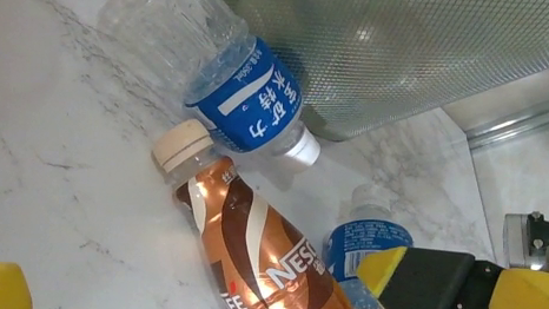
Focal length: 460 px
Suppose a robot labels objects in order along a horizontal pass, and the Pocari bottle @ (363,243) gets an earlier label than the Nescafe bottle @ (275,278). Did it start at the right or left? right
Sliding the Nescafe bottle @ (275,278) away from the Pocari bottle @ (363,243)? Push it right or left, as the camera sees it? left
